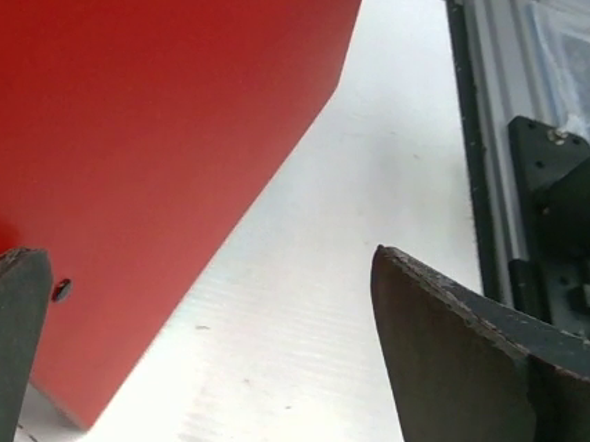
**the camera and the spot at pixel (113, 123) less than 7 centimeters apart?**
no

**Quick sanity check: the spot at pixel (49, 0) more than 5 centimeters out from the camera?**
yes

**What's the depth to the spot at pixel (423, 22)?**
about 53.3 centimeters

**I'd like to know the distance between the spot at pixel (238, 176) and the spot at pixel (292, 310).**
about 8.9 centimeters

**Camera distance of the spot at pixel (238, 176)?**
about 28.0 centimeters

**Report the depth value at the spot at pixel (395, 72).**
about 48.1 centimeters

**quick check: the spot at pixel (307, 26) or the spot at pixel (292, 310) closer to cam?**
the spot at pixel (307, 26)

